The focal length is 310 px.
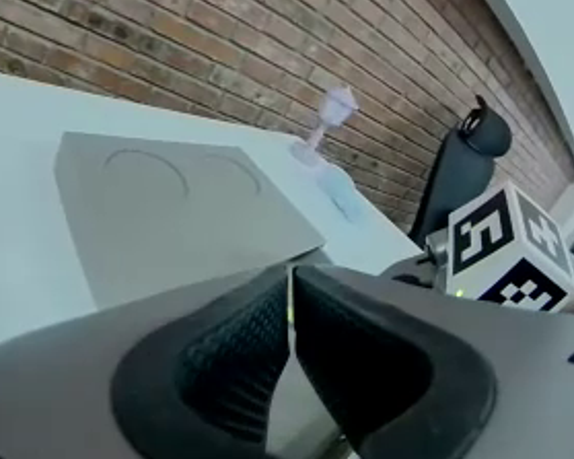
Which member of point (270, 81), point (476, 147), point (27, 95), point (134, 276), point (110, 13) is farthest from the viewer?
point (476, 147)

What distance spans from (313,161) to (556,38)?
1114 millimetres

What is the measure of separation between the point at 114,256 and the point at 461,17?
3.638 feet

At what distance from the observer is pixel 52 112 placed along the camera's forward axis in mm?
307

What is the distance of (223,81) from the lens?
26.71 inches

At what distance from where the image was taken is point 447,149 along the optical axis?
0.85m

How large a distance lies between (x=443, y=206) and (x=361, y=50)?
57.5 centimetres

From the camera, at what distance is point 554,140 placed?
1599 millimetres

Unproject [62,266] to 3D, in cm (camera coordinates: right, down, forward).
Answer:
(-16.8, 3.8, 21.7)

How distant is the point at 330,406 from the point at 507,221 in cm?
14.9

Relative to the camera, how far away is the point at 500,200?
0.613ft

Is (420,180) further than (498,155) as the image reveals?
Yes

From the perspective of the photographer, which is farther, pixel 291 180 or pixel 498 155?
pixel 498 155

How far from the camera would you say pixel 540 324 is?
0.208 ft

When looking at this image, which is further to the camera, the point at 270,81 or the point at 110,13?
the point at 270,81

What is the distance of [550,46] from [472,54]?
0.35 m

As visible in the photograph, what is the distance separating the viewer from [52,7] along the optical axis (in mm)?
429

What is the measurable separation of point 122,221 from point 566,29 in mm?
1526

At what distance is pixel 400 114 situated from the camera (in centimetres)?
95.5

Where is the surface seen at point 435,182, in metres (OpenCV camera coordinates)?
(0.451, -0.124, 0.897)

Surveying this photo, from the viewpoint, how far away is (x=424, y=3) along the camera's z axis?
26.90 inches

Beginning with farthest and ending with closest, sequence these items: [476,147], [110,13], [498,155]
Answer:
[498,155]
[476,147]
[110,13]

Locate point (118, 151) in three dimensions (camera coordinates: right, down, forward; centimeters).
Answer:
(-16.1, -6.6, 26.7)
